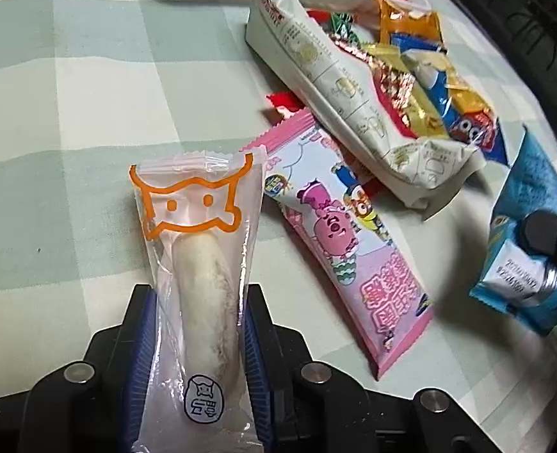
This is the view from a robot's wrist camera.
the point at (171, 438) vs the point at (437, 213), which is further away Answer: The point at (437, 213)
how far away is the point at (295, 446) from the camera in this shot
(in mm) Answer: 71 mm
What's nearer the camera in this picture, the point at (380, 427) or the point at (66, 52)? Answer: The point at (380, 427)
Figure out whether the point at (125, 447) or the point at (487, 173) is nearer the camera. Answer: The point at (125, 447)
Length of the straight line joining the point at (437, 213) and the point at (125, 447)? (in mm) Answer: 197 mm
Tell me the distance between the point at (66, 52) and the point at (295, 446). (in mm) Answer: 192 mm
